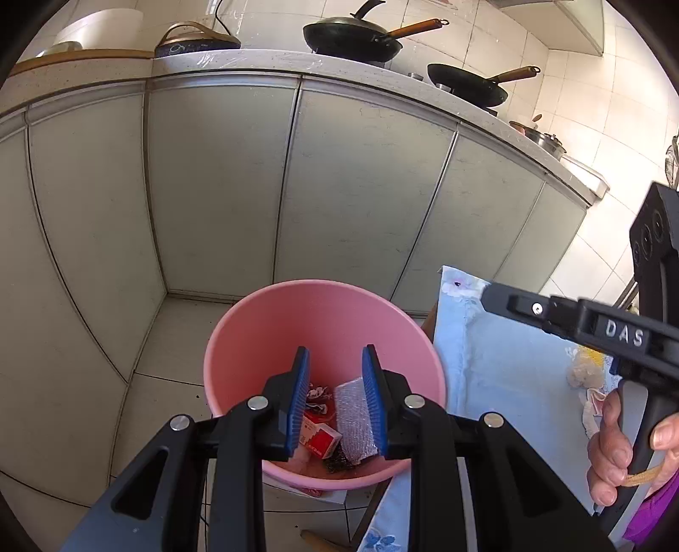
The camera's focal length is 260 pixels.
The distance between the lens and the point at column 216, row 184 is 56.6 cm.
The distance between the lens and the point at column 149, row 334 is 66.5 cm.
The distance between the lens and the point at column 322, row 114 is 48.8 cm.
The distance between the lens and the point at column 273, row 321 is 29.4 cm.
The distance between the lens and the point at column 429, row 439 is 6.1 cm.
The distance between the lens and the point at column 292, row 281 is 29.2 cm.
